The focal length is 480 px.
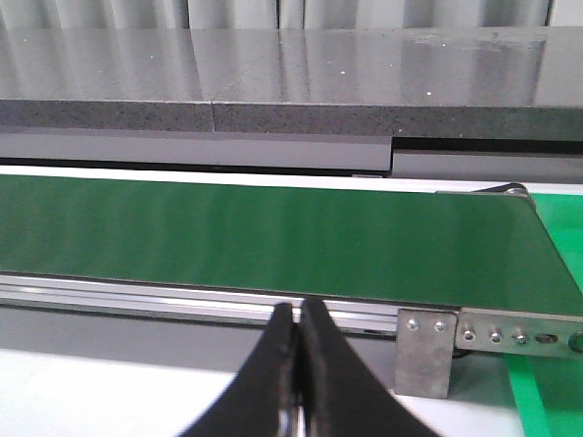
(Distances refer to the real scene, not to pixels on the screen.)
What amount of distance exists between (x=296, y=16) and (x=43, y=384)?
1.016 meters

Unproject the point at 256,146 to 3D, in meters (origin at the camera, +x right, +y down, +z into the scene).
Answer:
(-0.046, -0.093, 0.622)

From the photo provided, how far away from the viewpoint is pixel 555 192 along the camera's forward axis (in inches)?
22.07

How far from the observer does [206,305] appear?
0.316 m

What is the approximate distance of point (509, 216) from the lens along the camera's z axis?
38.0 centimetres

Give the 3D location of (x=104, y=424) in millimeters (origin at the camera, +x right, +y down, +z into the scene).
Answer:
(-118, 130, 312)

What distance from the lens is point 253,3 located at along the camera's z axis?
3.682ft

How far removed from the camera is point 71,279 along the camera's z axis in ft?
1.075

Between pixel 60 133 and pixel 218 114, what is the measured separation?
0.224 m

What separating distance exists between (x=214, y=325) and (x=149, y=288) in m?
0.085

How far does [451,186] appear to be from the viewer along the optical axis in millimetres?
588

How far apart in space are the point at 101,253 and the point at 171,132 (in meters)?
0.305

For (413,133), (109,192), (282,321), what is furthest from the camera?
(413,133)

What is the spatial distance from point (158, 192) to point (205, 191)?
42mm

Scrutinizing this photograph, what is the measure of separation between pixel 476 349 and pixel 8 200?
1.298 ft

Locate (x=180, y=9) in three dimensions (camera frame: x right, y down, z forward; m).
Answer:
(-0.267, -0.505, 1.161)

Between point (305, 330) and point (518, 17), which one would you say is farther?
point (518, 17)

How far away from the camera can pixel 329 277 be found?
31.8cm

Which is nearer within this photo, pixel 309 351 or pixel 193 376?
pixel 309 351

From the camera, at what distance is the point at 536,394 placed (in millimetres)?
280

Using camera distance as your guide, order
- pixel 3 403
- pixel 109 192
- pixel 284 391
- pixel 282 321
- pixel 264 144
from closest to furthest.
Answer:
pixel 284 391
pixel 282 321
pixel 3 403
pixel 109 192
pixel 264 144

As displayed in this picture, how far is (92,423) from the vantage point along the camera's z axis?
0.313 meters

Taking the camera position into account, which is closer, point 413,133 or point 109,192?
point 109,192
